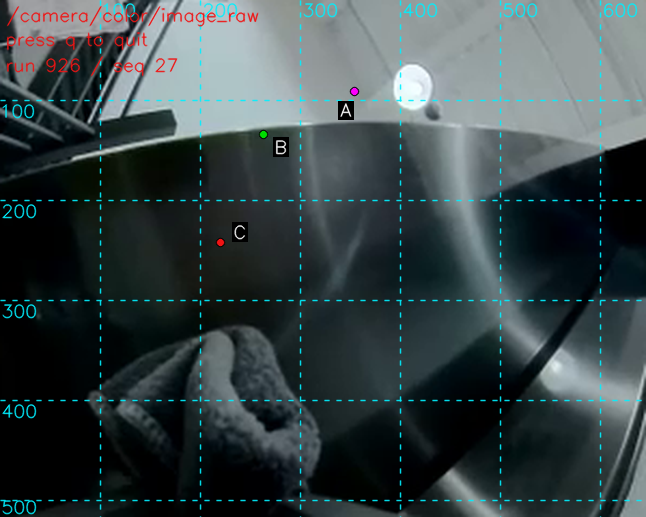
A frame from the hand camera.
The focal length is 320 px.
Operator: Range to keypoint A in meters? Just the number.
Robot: 4.905
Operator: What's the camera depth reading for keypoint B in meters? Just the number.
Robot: 0.150
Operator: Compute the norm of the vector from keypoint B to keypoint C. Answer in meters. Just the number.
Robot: 0.057
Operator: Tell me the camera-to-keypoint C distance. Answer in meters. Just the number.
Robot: 0.131
